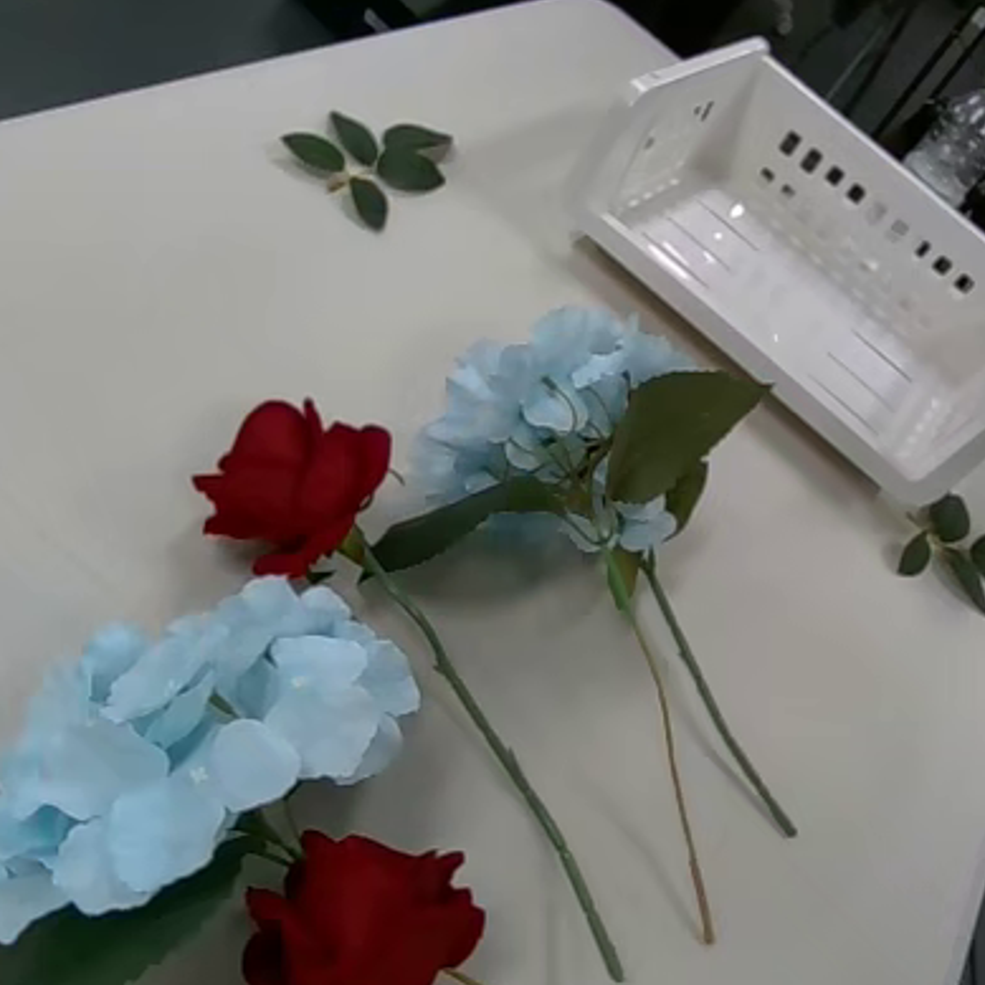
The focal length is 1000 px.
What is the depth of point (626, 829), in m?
0.488
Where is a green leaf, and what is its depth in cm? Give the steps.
Location: (659, 436)
Opposite edges: (609, 484), (720, 373)
Size in the image = √((720 − 609)² + (484 − 373)²) = 157 px
Real size ≈ 8.0 cm
Distance = focal length × real size ÷ size in the image = 1000 × 8.0 ÷ 157 = 51.0 cm
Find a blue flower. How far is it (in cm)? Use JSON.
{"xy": [132, 768], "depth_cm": 31.8}
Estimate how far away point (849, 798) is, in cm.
56.3
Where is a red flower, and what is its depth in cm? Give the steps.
Location: (289, 479)
Opposite edges: (239, 433), (351, 527)
Size in the image = √((351 − 239)² + (527 − 433)²) = 146 px
Real size ≈ 6.5 cm
Distance = focal length × real size ÷ size in the image = 1000 × 6.5 ÷ 146 = 44.5 cm
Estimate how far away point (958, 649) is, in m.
0.687
